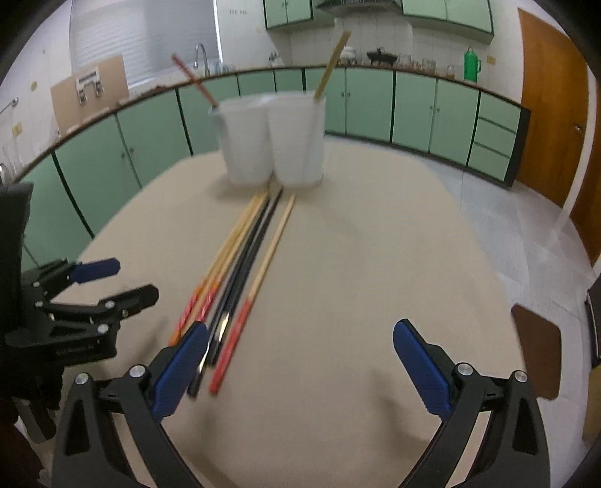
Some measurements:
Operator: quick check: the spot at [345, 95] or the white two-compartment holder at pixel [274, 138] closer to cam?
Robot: the white two-compartment holder at pixel [274, 138]
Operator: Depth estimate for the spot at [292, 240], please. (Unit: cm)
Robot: about 22.8 centimetres
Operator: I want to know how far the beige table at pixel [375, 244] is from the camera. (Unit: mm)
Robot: about 215 millimetres
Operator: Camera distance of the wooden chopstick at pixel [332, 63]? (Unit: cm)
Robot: about 17.3 centimetres
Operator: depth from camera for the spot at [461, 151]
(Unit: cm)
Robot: about 144.0 centimetres
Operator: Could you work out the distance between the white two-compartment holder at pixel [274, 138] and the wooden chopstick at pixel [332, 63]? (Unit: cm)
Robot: about 12.2 centimetres
